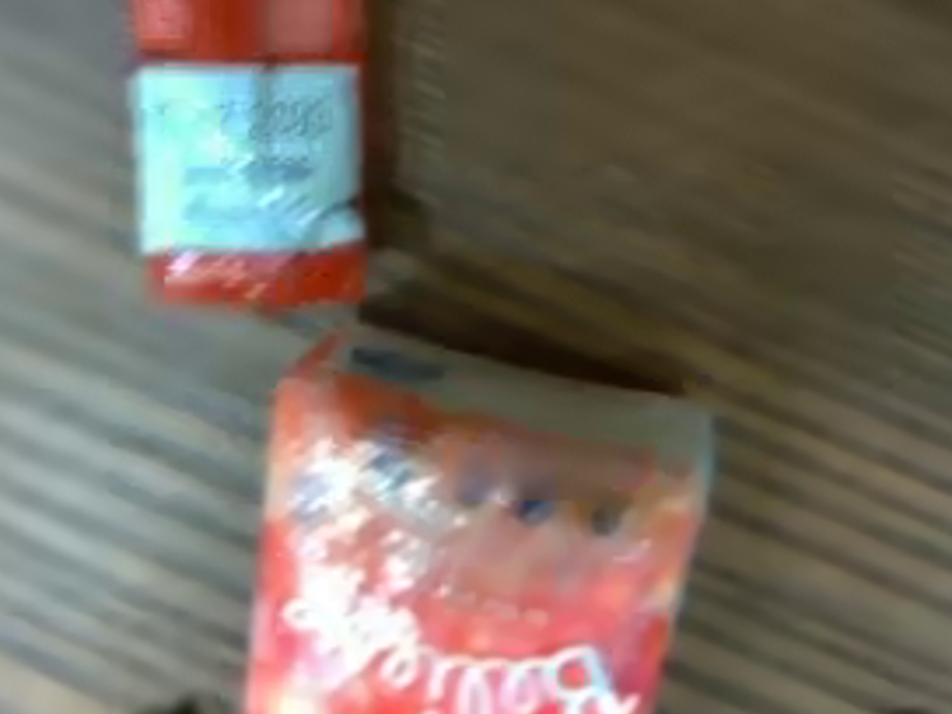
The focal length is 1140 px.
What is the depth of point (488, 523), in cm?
12.9
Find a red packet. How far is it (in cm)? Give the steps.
Pixel: (470, 642)
Edges: (256, 595), (651, 691)
Size in pixels = √((651 − 256)² + (691 − 595)²) = 406 px
True size ≈ 4.9 cm
Distance from the camera = focal length × true size / size in pixels = 1140 × 4.9 / 406 = 13.8 cm
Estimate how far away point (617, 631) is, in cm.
13.0
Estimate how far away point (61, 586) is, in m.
0.174
